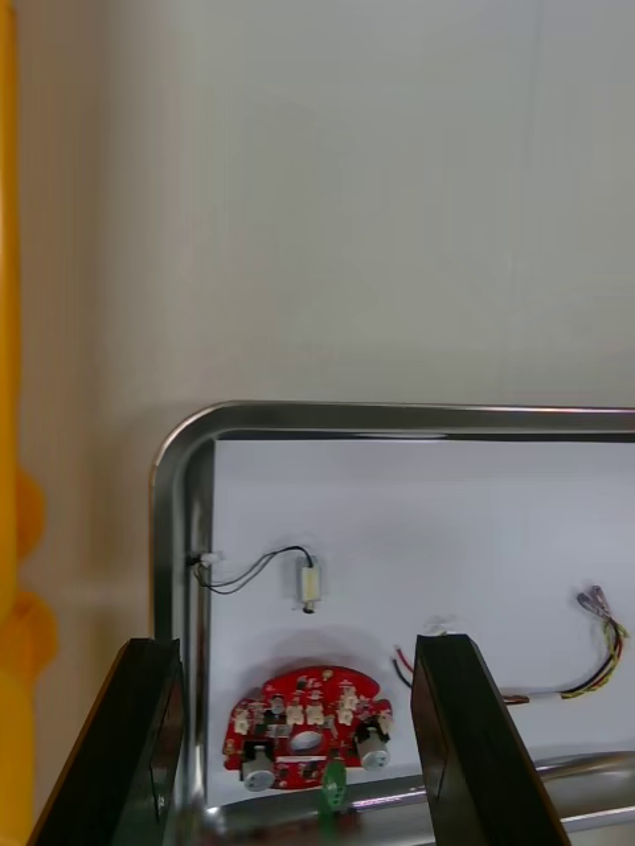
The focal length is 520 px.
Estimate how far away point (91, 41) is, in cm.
21.8
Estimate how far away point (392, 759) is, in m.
0.307
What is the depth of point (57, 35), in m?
0.215
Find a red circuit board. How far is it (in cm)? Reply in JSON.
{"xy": [330, 703], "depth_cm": 27.6}
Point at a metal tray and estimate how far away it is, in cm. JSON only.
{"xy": [181, 492], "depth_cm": 23.5}
